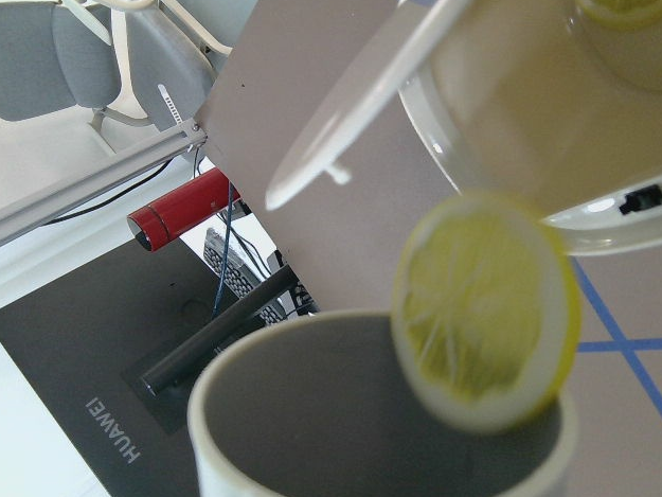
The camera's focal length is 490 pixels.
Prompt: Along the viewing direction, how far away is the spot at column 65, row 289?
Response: 78.1 cm

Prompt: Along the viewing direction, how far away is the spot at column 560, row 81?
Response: 26.0 cm

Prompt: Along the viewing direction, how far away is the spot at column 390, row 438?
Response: 14.7 cm

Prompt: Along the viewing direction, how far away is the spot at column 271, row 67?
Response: 48.3 cm

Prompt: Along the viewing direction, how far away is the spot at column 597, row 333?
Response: 38.3 cm

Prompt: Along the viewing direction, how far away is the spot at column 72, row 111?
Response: 180.6 cm

